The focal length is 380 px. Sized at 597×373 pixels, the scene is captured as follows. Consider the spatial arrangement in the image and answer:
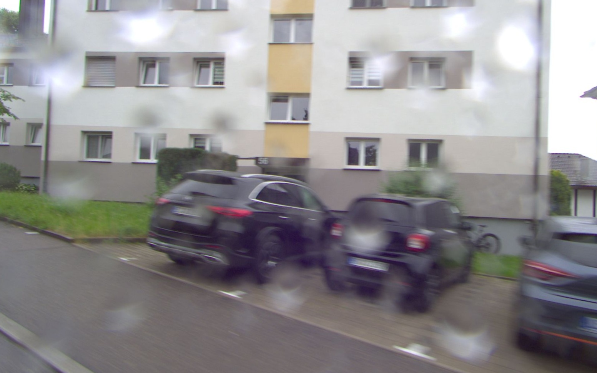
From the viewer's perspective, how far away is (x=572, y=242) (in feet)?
11.6

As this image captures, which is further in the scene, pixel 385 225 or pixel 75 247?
pixel 75 247

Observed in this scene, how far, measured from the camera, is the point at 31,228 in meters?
7.98

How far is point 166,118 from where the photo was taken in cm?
1443

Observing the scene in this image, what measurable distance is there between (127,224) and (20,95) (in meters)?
14.6

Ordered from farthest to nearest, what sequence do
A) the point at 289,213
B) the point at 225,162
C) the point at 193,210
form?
the point at 225,162
the point at 289,213
the point at 193,210

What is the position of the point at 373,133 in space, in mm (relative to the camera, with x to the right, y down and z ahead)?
(2603, -1770, 13074)

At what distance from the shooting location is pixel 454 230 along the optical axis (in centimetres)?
608

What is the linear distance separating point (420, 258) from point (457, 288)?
2.20m

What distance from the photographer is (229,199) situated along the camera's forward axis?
5358 millimetres

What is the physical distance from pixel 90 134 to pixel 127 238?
29.3ft

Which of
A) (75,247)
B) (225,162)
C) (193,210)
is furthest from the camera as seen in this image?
(225,162)

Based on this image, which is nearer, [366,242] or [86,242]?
[366,242]

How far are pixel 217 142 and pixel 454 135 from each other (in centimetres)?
843

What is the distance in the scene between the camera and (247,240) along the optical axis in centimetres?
532

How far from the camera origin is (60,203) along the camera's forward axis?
34.0 feet

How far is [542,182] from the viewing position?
39.3 feet

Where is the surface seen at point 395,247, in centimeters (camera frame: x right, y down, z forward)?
(128, 77, 492)

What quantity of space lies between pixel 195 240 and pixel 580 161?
42058 millimetres

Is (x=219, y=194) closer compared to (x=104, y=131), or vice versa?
(x=219, y=194)

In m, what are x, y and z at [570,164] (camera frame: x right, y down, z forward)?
(26.34, -2.11, 35.04)

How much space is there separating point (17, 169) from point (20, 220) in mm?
9602

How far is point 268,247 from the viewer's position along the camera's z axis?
5637 mm
